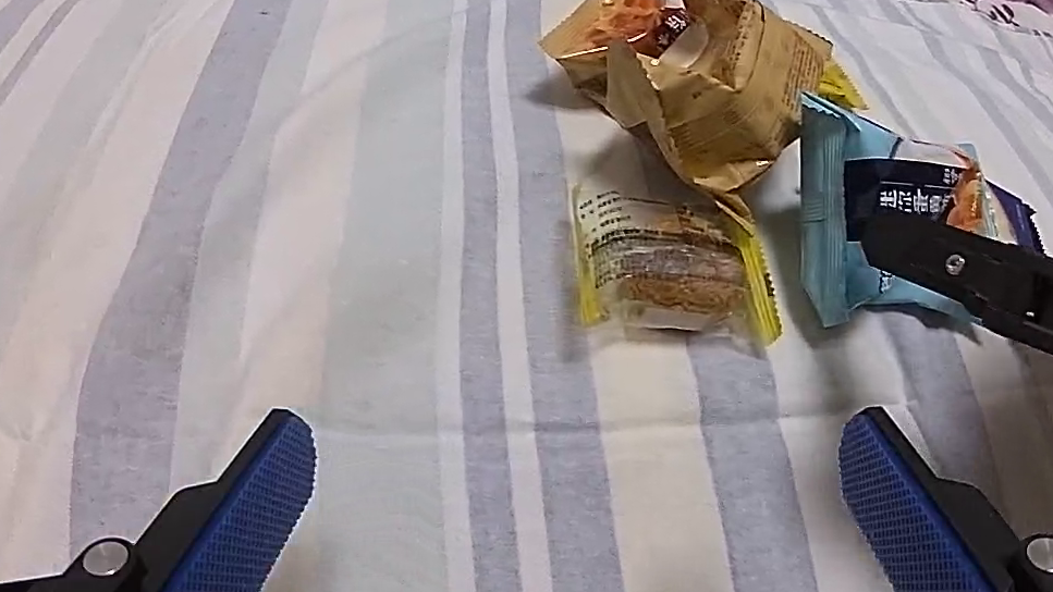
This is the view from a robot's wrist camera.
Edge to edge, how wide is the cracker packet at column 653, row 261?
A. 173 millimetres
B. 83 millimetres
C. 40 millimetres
C

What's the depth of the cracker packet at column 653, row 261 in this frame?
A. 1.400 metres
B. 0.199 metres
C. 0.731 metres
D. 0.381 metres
B

